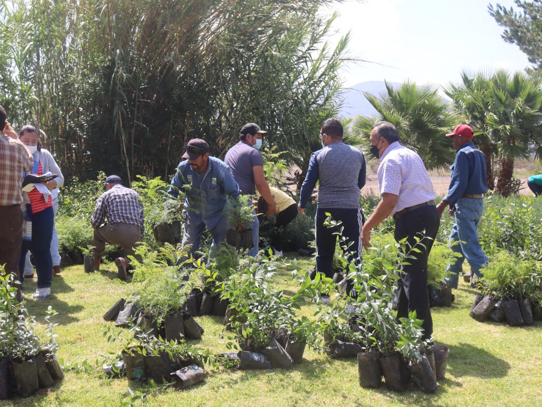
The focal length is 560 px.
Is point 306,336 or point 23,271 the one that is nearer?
point 306,336

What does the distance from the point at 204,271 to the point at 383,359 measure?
1437 mm

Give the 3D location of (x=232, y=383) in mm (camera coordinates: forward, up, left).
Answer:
(3590, -1163, 249)

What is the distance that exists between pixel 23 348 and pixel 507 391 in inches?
119

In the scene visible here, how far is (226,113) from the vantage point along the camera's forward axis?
1065 centimetres

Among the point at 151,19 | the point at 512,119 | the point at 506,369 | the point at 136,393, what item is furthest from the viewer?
the point at 512,119

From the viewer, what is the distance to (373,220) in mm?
4016

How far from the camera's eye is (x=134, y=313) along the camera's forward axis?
181 inches

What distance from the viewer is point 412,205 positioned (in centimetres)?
397

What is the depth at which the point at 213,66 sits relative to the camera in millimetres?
10133

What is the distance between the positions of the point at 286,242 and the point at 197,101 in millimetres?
3043

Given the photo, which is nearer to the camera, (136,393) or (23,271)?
(136,393)

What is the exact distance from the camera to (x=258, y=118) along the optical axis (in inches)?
398

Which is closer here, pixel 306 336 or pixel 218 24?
pixel 306 336

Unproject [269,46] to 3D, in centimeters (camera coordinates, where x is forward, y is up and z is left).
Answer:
(994, 280, 3)

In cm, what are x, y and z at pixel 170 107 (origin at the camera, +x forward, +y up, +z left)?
(1025, 178, 186)

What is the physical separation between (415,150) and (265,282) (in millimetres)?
9867

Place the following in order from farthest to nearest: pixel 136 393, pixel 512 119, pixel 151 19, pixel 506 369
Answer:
pixel 512 119 → pixel 151 19 → pixel 506 369 → pixel 136 393

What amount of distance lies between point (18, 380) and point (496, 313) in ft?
13.2

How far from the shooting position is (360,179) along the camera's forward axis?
5511mm

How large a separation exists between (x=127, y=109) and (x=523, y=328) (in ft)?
23.7

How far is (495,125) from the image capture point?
1312 centimetres

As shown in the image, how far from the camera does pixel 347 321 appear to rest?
168 inches
